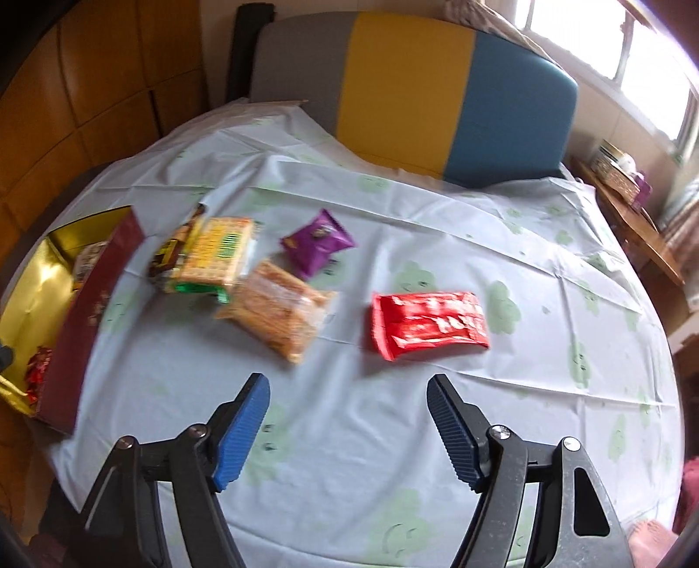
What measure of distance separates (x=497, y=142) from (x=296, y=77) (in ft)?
2.248

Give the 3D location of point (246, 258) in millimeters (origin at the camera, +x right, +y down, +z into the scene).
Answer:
(-94, -44, 236)

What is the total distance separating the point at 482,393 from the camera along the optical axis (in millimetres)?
200

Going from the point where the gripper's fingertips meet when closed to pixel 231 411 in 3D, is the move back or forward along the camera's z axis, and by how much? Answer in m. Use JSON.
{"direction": "back", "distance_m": 0.048}

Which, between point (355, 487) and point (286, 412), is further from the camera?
point (286, 412)

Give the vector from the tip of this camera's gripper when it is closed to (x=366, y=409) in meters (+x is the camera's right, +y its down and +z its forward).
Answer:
(0.013, 0.041, 0.060)

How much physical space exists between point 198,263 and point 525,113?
899 mm

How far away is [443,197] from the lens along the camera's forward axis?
34.7cm

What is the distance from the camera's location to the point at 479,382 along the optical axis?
20.5 centimetres

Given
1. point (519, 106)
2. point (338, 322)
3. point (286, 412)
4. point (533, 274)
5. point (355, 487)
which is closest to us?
point (355, 487)

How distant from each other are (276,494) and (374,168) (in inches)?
31.44

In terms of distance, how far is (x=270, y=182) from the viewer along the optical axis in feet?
1.067

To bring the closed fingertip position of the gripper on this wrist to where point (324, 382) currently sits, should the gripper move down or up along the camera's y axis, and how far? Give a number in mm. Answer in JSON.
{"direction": "down", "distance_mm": 22}

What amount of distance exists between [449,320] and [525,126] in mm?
774

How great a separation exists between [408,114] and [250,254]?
723 millimetres

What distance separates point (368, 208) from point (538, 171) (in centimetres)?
71.4

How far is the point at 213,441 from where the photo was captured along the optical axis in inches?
2.60

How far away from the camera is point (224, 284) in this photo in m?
0.200

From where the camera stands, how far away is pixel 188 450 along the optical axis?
59 millimetres

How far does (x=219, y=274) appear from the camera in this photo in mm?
203

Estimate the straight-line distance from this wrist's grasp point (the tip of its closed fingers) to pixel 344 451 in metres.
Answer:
0.078

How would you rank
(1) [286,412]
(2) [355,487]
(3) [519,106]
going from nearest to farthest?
(2) [355,487]
(1) [286,412]
(3) [519,106]

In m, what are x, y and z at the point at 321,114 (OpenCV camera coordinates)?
(-0.085, -0.633, 0.724)

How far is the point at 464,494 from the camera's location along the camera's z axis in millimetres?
151

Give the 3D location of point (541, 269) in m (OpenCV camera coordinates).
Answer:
(0.257, -0.047, 0.285)

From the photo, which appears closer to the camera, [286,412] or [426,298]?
[286,412]

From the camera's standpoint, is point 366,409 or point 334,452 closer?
point 334,452
